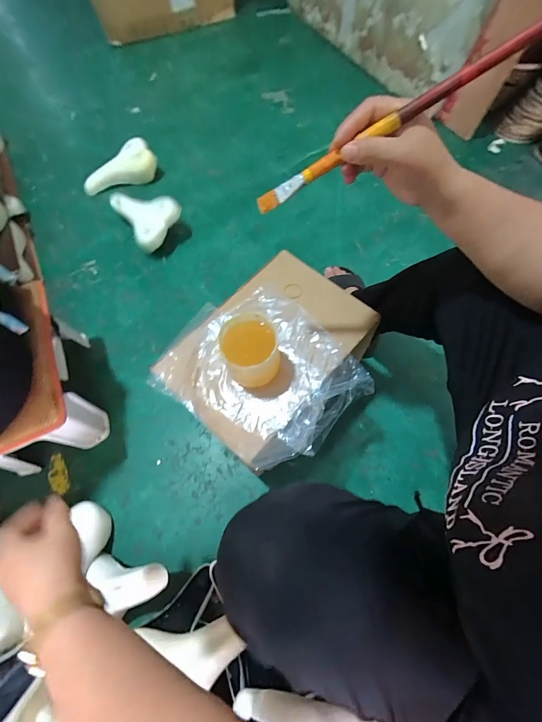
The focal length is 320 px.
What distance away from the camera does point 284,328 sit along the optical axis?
591 mm

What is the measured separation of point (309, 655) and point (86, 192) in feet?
4.530

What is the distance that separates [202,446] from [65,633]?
0.516 metres

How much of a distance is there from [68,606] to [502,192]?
54.0 centimetres

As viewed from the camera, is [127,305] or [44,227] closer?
[127,305]

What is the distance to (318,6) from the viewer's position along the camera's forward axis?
170.9cm

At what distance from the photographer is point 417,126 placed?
0.309m

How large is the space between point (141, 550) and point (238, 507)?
21.5 centimetres

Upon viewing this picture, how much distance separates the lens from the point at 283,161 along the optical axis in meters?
1.185

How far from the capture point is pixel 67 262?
3.217ft

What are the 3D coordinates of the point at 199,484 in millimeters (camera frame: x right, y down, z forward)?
(-159, 275, 722)

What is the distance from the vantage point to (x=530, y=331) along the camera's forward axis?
37.9 centimetres

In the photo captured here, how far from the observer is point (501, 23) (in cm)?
97.3

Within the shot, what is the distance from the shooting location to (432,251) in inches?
36.44

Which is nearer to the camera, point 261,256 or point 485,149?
point 261,256

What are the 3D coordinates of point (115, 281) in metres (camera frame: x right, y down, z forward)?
(-0.462, -0.238, 0.963)

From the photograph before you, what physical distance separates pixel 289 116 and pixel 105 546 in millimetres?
1574

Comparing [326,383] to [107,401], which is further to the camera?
[107,401]

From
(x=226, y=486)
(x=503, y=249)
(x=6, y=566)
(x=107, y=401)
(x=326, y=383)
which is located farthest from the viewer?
(x=107, y=401)

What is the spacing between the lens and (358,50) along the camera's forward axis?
55.11 inches

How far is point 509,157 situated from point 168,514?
1.553 meters

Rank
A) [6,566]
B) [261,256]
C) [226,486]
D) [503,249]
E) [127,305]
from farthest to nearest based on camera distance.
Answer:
[261,256] → [127,305] → [226,486] → [503,249] → [6,566]

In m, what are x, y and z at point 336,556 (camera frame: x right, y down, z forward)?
(0.062, 0.185, 0.305)
